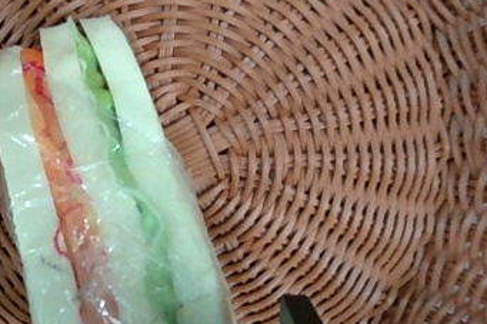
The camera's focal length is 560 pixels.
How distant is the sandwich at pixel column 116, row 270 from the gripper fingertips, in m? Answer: approx. 0.028 metres
